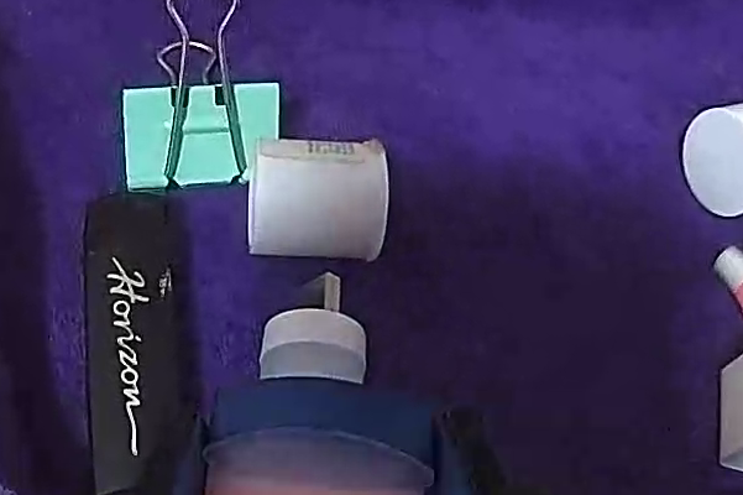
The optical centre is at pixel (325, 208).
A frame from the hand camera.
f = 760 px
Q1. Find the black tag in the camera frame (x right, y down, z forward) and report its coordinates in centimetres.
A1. [-4.2, 2.3, 16.3]

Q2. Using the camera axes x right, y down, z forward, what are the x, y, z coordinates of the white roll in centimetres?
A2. [0.0, -0.9, 17.6]

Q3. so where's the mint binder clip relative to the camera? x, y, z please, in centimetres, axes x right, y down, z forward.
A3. [-3.0, -3.0, 19.4]

